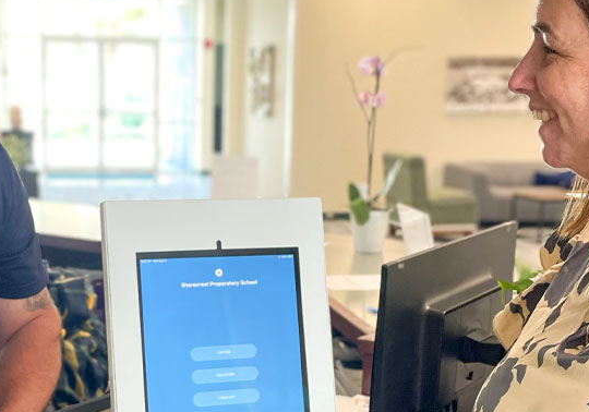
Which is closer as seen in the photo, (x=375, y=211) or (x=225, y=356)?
(x=225, y=356)

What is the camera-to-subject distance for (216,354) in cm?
89

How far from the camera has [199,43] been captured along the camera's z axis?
1581 centimetres

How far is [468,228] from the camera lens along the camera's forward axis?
539 cm

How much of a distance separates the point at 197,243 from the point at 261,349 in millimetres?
123

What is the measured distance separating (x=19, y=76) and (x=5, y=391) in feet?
46.7

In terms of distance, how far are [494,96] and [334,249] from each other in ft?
24.3

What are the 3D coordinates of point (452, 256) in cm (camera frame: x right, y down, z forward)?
(25, 8, 149)

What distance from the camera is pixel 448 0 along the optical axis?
35.6ft

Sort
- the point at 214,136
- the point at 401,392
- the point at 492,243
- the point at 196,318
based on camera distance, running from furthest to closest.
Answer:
the point at 214,136 → the point at 492,243 → the point at 401,392 → the point at 196,318

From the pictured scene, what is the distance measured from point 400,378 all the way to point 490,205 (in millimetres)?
9412

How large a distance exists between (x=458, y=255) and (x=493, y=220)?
9.43 m

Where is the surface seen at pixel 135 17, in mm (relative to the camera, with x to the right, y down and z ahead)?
(-2695, -3200, 15587)

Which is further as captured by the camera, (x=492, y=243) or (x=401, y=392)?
(x=492, y=243)

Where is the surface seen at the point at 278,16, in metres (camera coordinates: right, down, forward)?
(-0.20, -2.27, 11.17)

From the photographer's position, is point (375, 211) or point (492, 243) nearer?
point (492, 243)

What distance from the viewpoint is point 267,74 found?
11.5 meters

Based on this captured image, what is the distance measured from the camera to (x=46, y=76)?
15107mm

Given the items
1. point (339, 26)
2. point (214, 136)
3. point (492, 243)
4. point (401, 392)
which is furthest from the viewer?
point (214, 136)

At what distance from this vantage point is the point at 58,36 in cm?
1503

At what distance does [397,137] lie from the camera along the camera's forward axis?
10922mm

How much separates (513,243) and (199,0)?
14.6 metres

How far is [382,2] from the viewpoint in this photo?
35.1ft
